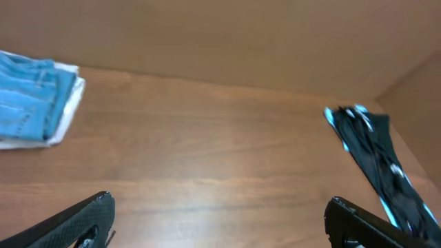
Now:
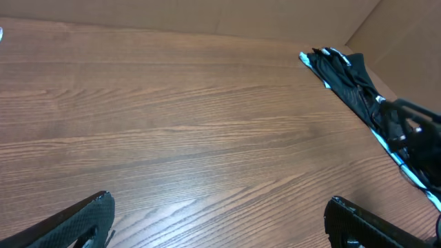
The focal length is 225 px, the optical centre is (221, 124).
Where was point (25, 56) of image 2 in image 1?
[98, 104]
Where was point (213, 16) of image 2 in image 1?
[250, 73]
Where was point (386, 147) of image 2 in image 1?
[392, 220]
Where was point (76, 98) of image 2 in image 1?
[131, 146]
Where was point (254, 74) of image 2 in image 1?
[278, 130]
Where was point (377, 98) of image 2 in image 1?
[392, 167]
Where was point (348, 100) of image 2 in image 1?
[363, 165]
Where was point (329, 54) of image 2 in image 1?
[352, 116]
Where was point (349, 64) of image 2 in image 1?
[370, 130]
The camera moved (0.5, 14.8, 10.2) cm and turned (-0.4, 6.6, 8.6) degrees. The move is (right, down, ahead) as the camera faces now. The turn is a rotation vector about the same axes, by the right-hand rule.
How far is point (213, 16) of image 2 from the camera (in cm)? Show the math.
In image 1: (250, 73)
Lens distortion: small
Without the rotation = (250, 73) rotated by (0.4, -6.6, -8.6) degrees = (216, 70)
Parallax in y = 70 - 16 = 54 px
Pixels from centre = 70 - 124 = -54 px
Depth = (focal length * move down - pixels from centre * move ahead) / parallax = (225 * 14.8 - (-54) * 10.2) / 54 = (3330 - (-550.8)) / 54 = 3880.8 / 54 = 71.9 cm
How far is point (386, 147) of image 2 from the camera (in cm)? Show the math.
In image 1: (392, 220)
Lens distortion: small
Without the rotation = (392, 220) rotated by (0.4, -6.6, -8.6) degrees = (365, 188)
Parallax in y = 188 - 147 = 41 px
Pixels from centre = 188 - 124 = 64 px
Depth = (focal length * move down - pixels from centre * move ahead) / parallax = (225 * 14.8 - 64 * 10.2) / 41 = (3330 - 652.8) / 41 = 2677.2 / 41 = 65.3 cm
